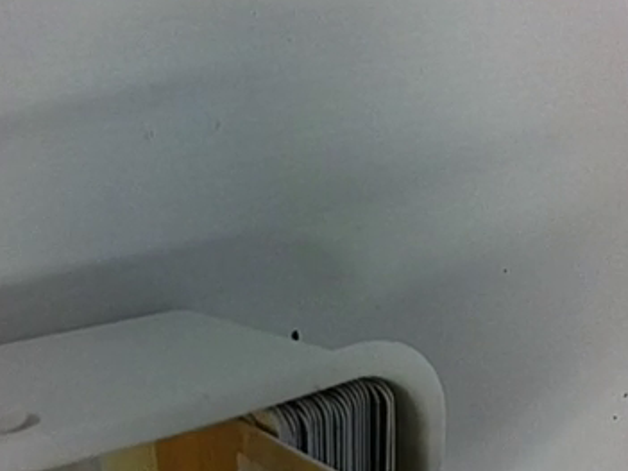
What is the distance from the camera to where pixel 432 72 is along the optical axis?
0.16 meters

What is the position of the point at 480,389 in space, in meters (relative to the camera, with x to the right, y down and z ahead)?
(0.053, 0.049, 0.188)

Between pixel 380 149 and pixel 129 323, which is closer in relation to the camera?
pixel 129 323

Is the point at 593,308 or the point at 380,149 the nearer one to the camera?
the point at 380,149

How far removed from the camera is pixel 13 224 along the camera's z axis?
10.9cm

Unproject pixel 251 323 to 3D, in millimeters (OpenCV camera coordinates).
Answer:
(-14, 20, 140)

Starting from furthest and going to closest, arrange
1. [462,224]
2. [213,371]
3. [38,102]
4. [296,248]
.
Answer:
[462,224]
[296,248]
[38,102]
[213,371]

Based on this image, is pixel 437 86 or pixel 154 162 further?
pixel 437 86

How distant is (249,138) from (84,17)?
1.76 inches

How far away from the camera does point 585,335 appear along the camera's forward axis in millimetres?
222

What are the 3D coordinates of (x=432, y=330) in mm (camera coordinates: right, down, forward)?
(34, 27, 173)

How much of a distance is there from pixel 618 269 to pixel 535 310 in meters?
0.06

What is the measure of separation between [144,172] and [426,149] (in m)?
0.08

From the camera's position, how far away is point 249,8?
0.13 meters

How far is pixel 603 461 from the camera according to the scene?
0.814 ft

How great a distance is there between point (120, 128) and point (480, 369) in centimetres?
13.1

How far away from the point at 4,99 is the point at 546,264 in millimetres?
172

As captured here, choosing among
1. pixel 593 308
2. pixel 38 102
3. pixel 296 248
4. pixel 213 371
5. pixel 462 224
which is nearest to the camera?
pixel 213 371

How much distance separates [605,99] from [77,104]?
0.19 m

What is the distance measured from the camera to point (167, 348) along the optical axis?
0.10m

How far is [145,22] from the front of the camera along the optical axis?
119 millimetres

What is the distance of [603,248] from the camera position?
8.76 inches

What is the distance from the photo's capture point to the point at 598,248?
0.22 m
